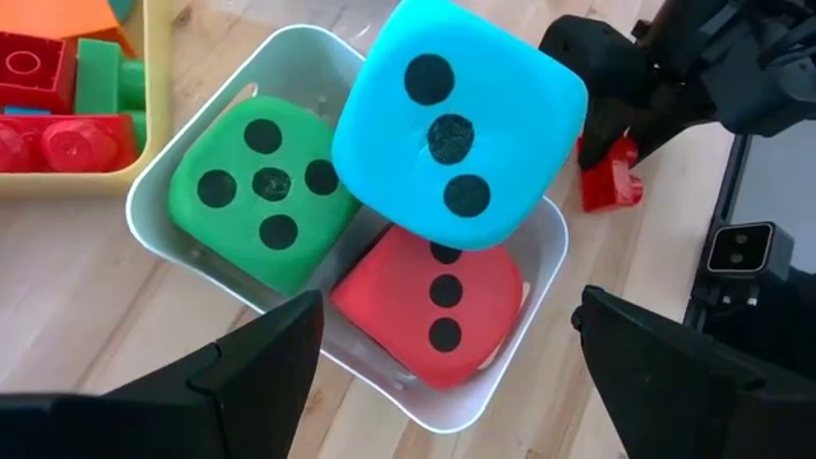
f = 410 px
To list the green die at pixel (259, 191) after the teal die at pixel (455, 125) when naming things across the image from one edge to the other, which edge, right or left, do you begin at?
right

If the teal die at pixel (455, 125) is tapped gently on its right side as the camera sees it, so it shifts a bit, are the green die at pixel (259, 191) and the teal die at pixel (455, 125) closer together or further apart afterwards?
closer together

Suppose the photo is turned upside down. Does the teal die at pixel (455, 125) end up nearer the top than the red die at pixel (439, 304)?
no

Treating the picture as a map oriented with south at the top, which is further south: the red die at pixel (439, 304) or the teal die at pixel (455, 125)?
the teal die

